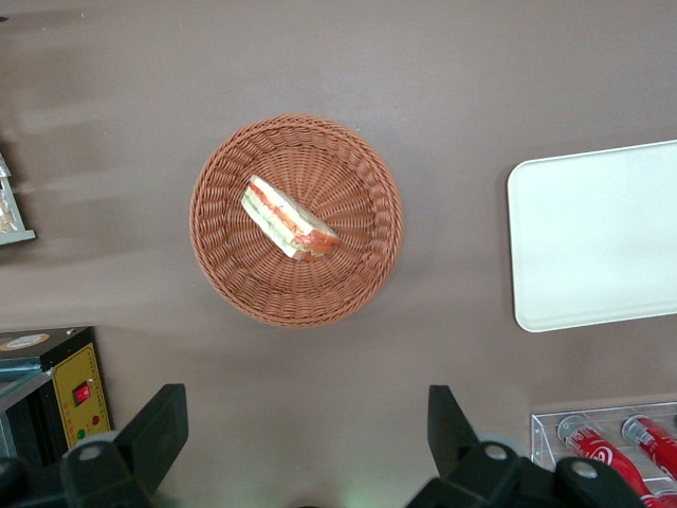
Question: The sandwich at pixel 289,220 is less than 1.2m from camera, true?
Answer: Yes.

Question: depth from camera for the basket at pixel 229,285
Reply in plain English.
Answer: It's about 0.592m away.

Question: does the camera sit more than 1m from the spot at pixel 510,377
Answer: No.

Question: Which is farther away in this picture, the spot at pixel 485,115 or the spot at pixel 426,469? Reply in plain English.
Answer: The spot at pixel 426,469 is the more distant one.

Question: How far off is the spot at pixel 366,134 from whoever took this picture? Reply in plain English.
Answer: It's about 0.595m away.

